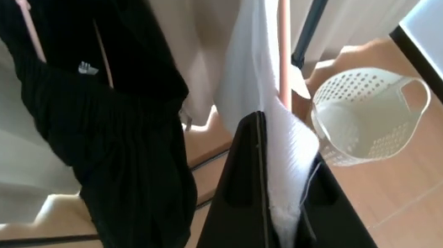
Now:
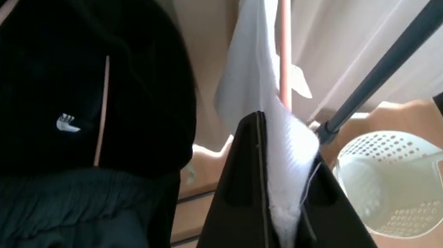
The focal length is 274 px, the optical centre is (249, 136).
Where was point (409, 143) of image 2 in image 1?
[374, 77]
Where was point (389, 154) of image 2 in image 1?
[359, 92]
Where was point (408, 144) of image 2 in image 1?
[373, 78]
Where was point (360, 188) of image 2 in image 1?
[339, 129]
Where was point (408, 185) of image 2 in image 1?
[379, 116]
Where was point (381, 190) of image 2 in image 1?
[358, 126]
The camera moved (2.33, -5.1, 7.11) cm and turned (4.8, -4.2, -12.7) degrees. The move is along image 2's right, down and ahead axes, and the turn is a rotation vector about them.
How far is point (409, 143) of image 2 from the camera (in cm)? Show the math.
In image 1: (374, 77)
Lens distortion: small
Without the rotation = (374, 77) rotated by (-4.8, 4.2, 12.7) degrees = (405, 130)
Parallax in y = 130 - 143 = -13 px
Pixels from centre = 130 - 136 = -6 px
Depth = (focal length * move down - pixels from centre * move ahead) / parallax = (274 * (-5.1) - (-6) * 7.11) / (-13) = (-1397.4 - (-42.66)) / (-13) = -1354.74 / (-13) = 104.2 cm
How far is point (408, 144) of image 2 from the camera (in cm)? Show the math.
In image 1: (373, 78)
Lens distortion: small
Without the rotation = (373, 78) rotated by (-4.8, 4.2, 12.7) degrees = (404, 131)
Parallax in y = 131 - 144 = -13 px
Pixels from centre = 131 - 136 = -5 px
Depth = (focal length * move down - pixels from centre * move ahead) / parallax = (274 * (-5.1) - (-5) * 7.11) / (-13) = (-1397.4 - (-35.55)) / (-13) = -1361.85 / (-13) = 104.8 cm
